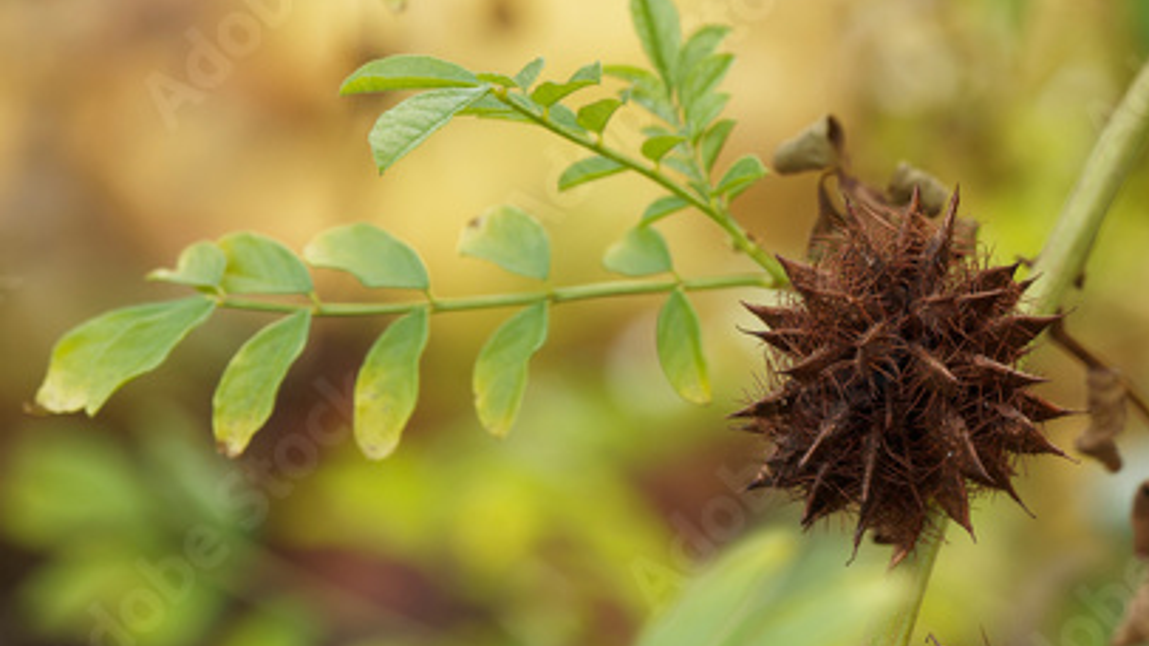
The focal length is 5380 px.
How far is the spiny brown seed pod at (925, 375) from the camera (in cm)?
49.6
